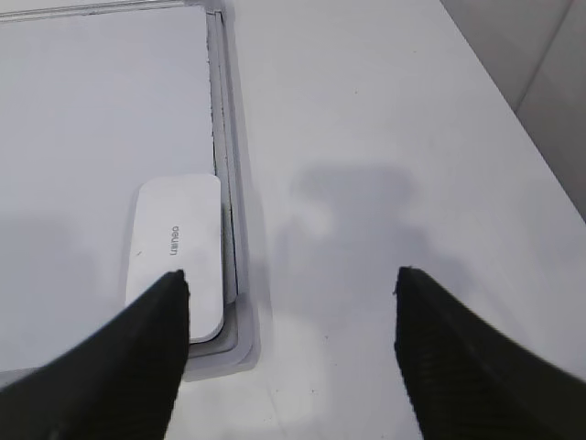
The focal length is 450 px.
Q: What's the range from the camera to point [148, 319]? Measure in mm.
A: It's roughly 91mm from the lens.
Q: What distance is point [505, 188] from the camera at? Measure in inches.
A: Depth: 14.9in.
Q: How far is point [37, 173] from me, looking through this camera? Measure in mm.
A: Looks like 381mm.
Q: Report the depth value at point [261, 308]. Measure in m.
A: Depth: 0.314m.
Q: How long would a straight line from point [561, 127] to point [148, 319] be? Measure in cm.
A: Roughly 72.8cm.
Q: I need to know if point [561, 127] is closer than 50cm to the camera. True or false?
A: False
